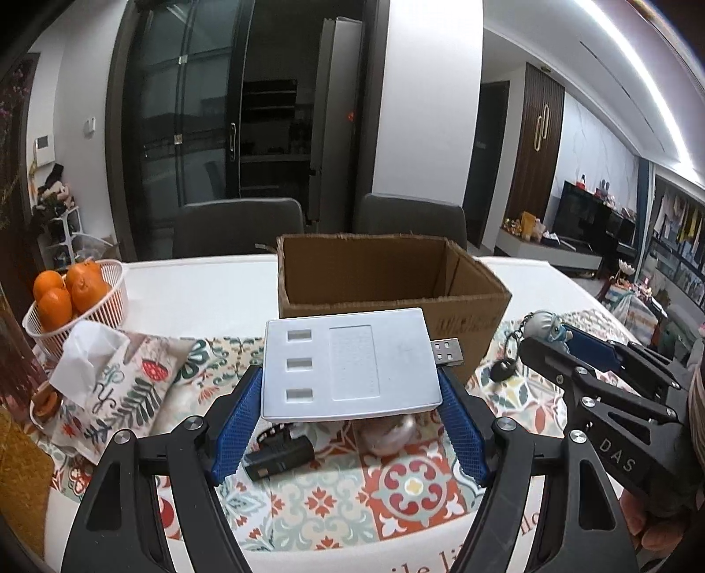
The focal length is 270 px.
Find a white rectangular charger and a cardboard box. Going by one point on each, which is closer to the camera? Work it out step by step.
White rectangular charger: pixel (361, 365), depth ≈ 10.9 cm
Cardboard box: pixel (326, 273), depth ≈ 35.2 cm
Compare the depths: 10.9 < 35.2
Answer: white rectangular charger
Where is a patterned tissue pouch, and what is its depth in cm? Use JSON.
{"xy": [131, 388], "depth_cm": 21.0}
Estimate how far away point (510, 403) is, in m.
0.304
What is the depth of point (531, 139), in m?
1.924
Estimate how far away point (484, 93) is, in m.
2.288
